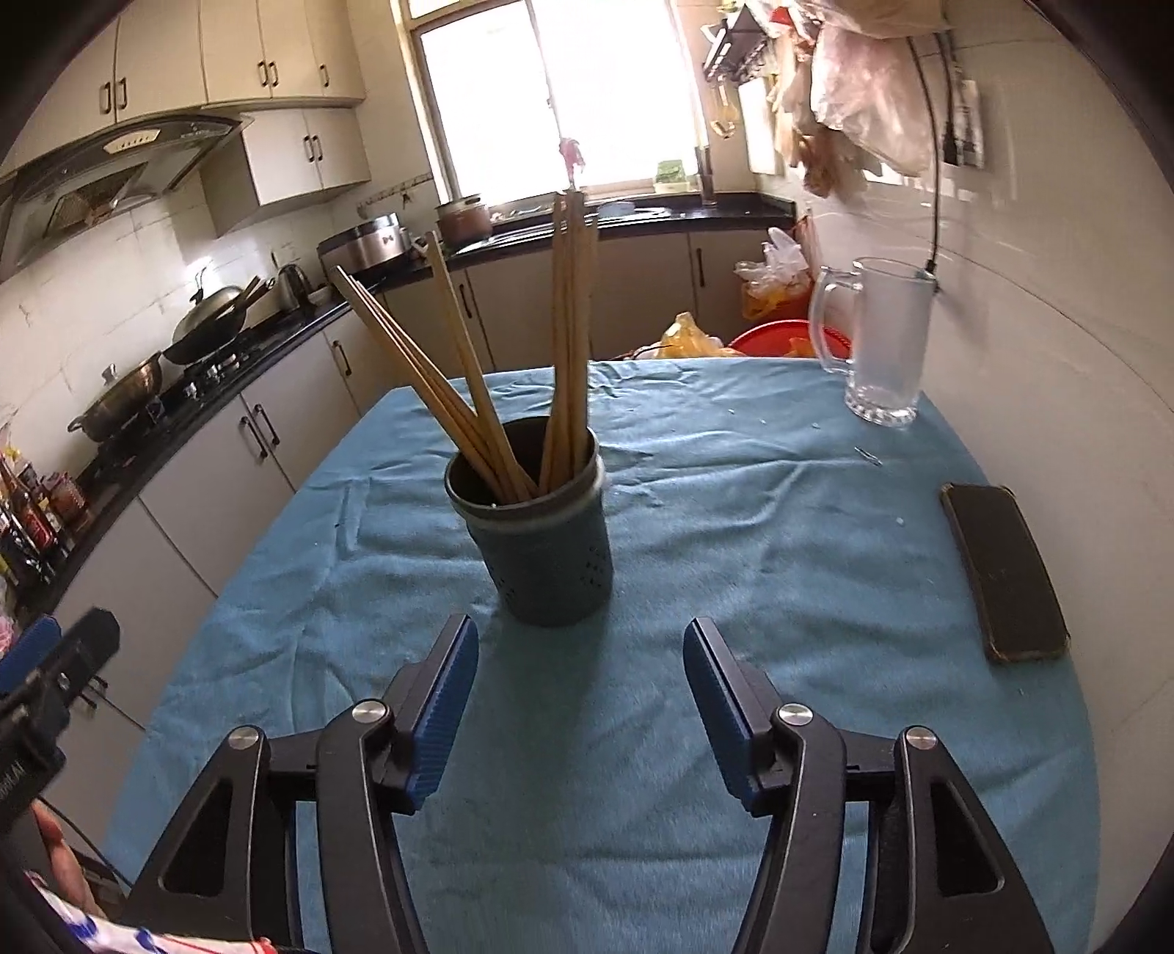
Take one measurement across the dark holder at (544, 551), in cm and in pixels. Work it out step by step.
True span ≈ 6.8 cm
Edge pixels: (478, 545), (605, 523)
Apparent span = √((605 - 478)² + (545 - 523)²) = 129 px
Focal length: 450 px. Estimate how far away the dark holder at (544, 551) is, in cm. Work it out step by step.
Distance from the camera = focal length × true span / apparent span = 450 × 6.8 / 129 = 23.7 cm
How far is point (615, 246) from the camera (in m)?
1.225
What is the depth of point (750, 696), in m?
0.080
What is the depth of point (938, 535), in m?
0.255
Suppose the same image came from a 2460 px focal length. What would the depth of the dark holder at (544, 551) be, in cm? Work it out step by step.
Distance from the camera = focal length × true span / apparent span = 2460 × 6.8 / 129 = 129.7 cm
